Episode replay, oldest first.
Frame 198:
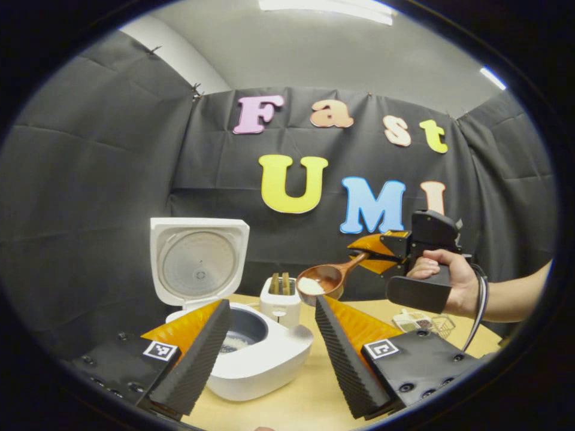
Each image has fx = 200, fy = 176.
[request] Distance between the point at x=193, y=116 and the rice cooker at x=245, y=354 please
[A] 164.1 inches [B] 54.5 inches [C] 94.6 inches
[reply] [B] 54.5 inches
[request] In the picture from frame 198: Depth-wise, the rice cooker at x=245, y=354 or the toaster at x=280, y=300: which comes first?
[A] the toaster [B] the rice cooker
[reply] [B] the rice cooker
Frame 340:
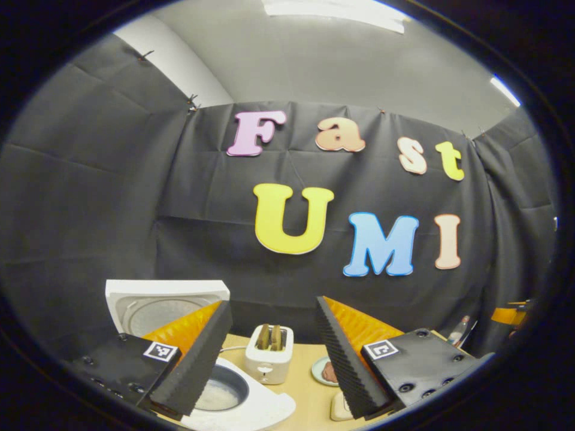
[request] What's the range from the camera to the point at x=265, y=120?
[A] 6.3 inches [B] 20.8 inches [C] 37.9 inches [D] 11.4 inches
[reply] [C] 37.9 inches
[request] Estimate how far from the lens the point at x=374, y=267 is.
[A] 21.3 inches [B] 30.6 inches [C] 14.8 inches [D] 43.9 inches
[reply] [B] 30.6 inches
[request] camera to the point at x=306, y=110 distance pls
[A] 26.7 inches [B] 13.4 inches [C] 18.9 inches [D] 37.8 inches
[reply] [D] 37.8 inches
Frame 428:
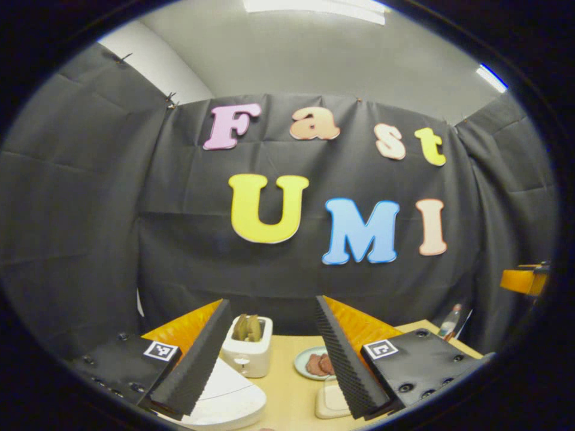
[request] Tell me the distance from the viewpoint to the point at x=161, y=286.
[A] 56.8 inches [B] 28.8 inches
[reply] [B] 28.8 inches
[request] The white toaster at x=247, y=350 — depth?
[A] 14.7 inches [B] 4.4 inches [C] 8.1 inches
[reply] [A] 14.7 inches
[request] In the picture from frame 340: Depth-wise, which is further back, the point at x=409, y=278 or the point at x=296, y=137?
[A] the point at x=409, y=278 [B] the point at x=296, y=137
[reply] [B] the point at x=296, y=137
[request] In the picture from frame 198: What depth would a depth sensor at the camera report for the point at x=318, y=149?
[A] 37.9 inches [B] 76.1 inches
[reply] [A] 37.9 inches
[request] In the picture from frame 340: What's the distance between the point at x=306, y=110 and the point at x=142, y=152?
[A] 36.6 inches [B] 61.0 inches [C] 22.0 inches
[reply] [A] 36.6 inches
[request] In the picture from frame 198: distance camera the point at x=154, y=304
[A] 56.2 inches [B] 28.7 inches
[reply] [B] 28.7 inches
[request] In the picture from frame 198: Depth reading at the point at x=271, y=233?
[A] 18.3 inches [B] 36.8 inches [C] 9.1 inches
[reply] [B] 36.8 inches
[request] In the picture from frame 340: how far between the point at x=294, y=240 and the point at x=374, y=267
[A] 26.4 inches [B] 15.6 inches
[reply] [B] 15.6 inches
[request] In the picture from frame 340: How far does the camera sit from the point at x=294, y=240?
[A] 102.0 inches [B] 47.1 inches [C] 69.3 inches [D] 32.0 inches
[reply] [D] 32.0 inches
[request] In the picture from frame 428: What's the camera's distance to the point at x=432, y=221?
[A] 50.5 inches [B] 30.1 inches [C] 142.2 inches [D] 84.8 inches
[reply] [B] 30.1 inches
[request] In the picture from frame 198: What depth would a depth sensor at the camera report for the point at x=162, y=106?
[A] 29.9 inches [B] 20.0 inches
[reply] [A] 29.9 inches
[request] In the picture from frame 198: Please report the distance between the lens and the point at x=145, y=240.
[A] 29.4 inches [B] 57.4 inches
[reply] [A] 29.4 inches
